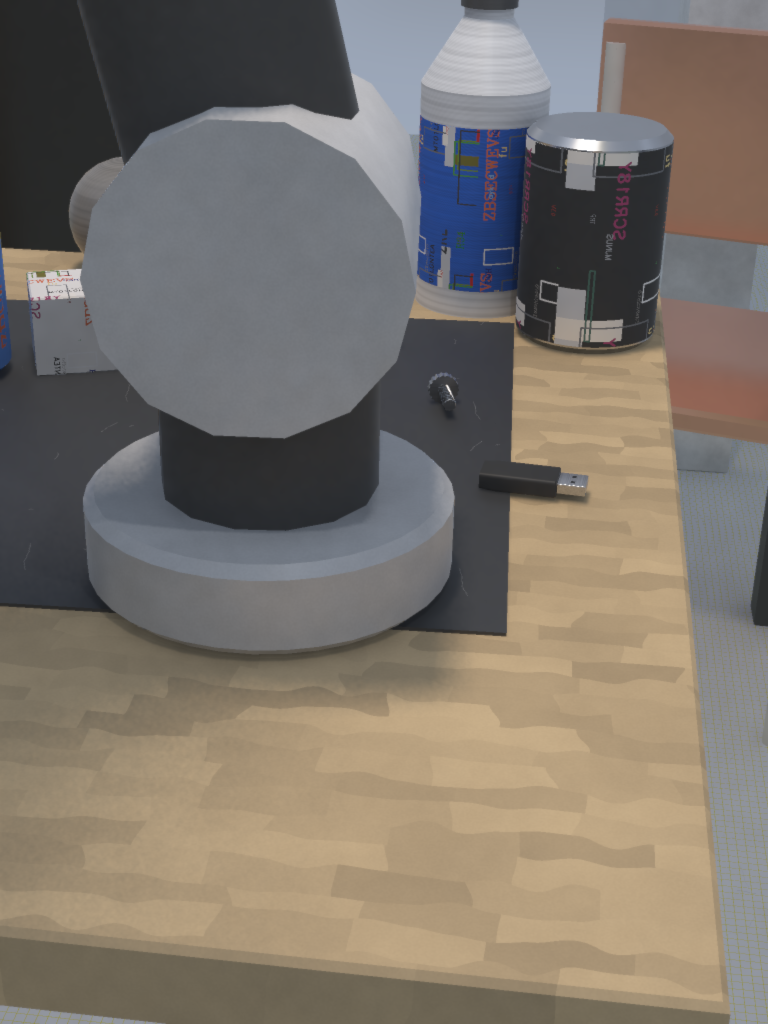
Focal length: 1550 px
Input: Between the bottle @ column 476, row 162 and the bolt @ column 444, row 390, how far is it, in cm?
Output: The straight-line distance between the bolt @ column 444, row 390 and the bottle @ column 476, row 162 is 15.4 cm.
Input: Is the bottle @ column 476, row 162 out past 200 cm from the camera?
Output: no
Input: how far between the plug @ column 530, row 479 and the can @ column 592, row 230
Measure in cm.
Output: The plug @ column 530, row 479 and the can @ column 592, row 230 sit about 18.3 cm from each other.
Input: the depth at the plug @ column 530, row 479, in cm?
Output: Relative to the camera, the plug @ column 530, row 479 sits at a depth of 64.4 cm.
Input: How far into the scene is the can @ column 592, row 230, counting from the camera, in cm?
Output: The z-distance from the camera to the can @ column 592, row 230 is 76.9 cm.
Input: depth of the bolt @ column 444, row 390
Measure in cm.
Output: The bolt @ column 444, row 390 has a depth from the camera of 72.4 cm.
Input: Distance of point column 408, row 345 from camera < 40 cm?
Output: no
